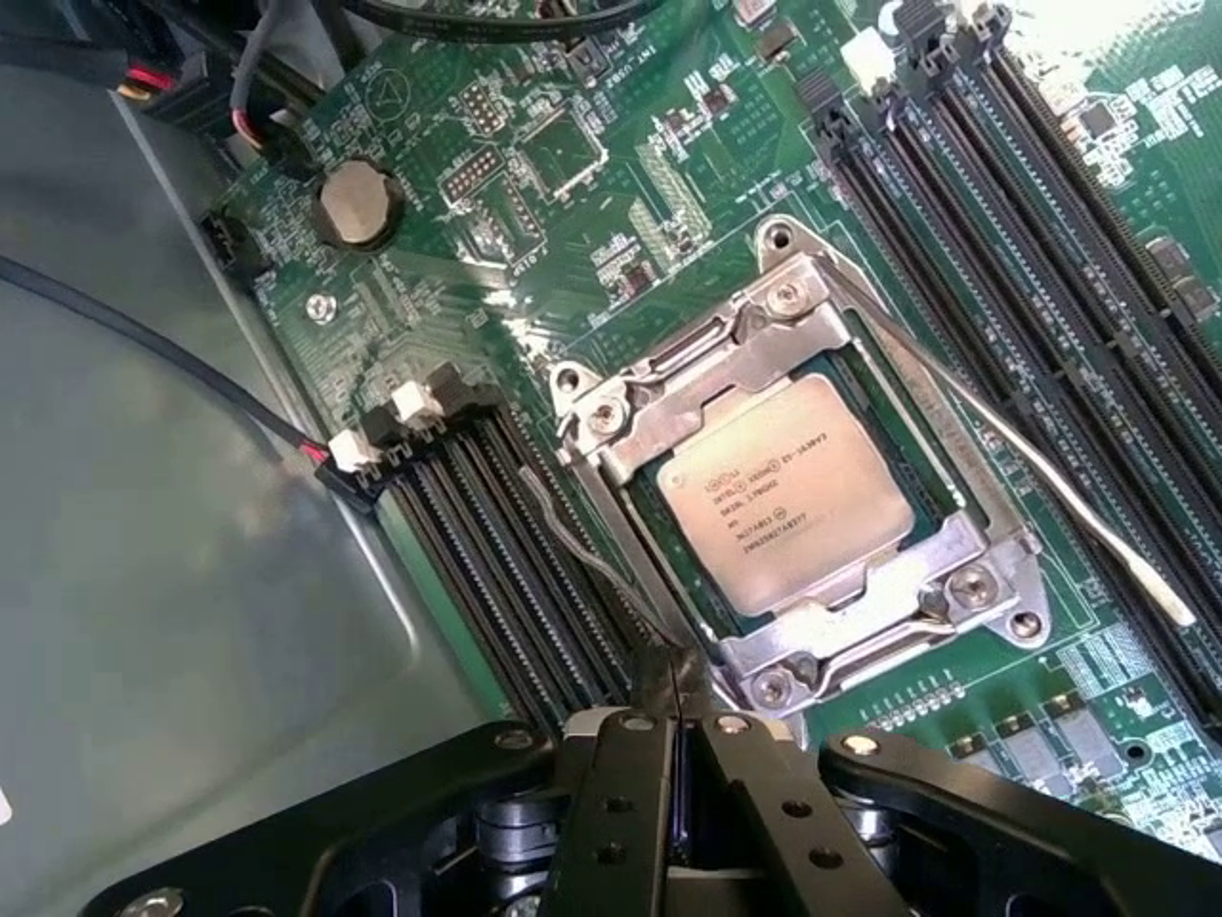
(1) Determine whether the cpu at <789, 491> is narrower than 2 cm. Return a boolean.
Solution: false
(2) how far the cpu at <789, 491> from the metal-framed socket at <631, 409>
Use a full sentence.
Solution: A string stretched from the cpu at <789, 491> to the metal-framed socket at <631, 409> would measure 3.8 cm.
